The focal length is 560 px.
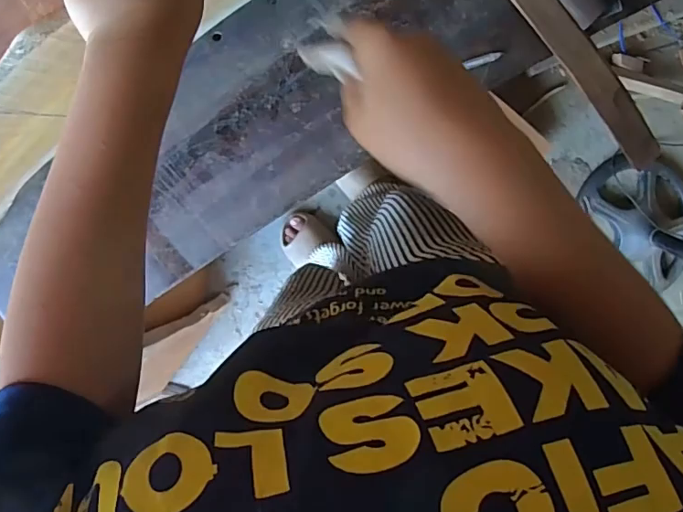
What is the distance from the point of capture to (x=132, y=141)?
0.27 metres

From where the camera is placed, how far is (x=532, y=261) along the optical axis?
0.910 feet

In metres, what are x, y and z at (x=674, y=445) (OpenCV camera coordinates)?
(0.137, 0.072, 0.189)

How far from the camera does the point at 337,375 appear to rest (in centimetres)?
24.4

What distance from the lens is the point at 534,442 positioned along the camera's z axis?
183 mm

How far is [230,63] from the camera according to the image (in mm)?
548

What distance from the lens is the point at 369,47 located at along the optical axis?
0.953 ft

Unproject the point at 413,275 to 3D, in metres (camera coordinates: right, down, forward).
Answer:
(0.052, 0.014, 0.407)

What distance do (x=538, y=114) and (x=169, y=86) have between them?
1171 mm

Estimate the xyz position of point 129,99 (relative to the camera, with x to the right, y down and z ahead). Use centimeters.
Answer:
(-10.4, -8.1, 26.1)

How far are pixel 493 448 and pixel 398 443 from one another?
34 mm

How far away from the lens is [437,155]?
273mm

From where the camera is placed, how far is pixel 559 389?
0.20m

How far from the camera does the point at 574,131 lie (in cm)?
131.6

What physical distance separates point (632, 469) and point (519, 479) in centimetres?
4.6

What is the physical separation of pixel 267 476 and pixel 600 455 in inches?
4.73
